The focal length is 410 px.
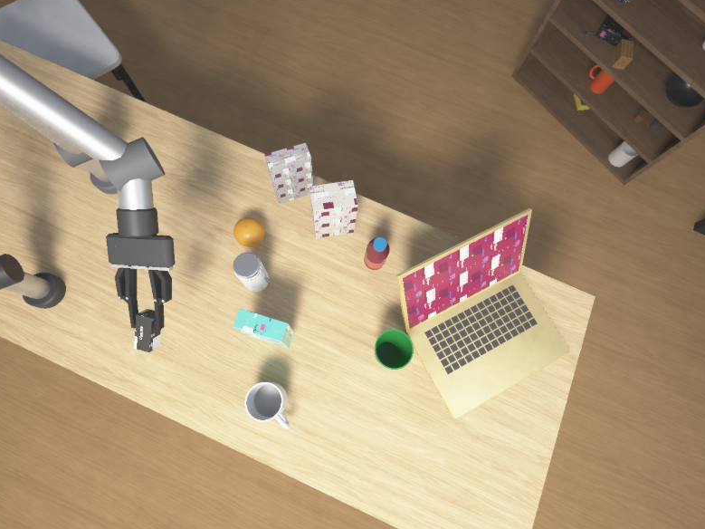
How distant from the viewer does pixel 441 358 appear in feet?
3.223

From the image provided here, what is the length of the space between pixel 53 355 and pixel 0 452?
0.873 m

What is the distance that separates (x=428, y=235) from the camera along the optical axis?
1082 mm

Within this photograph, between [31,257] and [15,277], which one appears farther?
[31,257]

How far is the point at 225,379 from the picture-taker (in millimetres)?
955

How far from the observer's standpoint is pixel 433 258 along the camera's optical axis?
861mm

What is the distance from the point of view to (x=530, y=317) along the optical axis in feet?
3.354

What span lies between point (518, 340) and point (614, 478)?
99.8 cm

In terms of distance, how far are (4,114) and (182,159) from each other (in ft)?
1.627

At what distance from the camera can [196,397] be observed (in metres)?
0.941

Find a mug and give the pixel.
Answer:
(267, 403)

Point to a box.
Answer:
[333, 208]

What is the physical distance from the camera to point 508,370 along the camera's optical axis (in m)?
0.984

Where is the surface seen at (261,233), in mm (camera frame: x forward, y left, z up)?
(1006, 223, 76)

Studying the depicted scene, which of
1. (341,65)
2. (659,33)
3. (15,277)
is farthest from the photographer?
(341,65)

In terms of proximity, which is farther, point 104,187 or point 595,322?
point 595,322

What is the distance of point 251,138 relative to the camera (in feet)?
6.086

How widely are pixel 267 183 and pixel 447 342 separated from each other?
61.8 centimetres

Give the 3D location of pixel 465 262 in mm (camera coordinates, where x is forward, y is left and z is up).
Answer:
(918, -252, 5)
